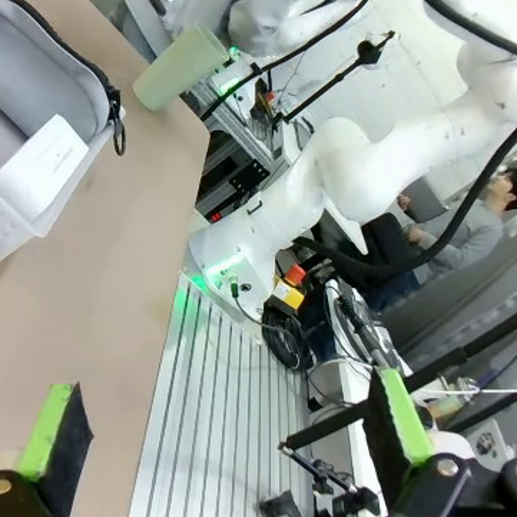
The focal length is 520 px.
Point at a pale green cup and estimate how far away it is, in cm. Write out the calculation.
Pixel: (179, 68)
Endpoints: (161, 52), (194, 85)
Size in pixels = √((194 - 161)² + (85 - 52)²) = 47 px
Actual size ≈ 8.2 cm
Depth = focal length × actual size / size in pixels = 520 × 8.2 / 47 = 90.7 cm
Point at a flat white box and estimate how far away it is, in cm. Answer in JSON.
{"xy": [40, 159], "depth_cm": 40.1}
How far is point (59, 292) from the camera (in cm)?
46.1
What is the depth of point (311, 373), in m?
1.154
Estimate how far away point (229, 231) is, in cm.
95.5
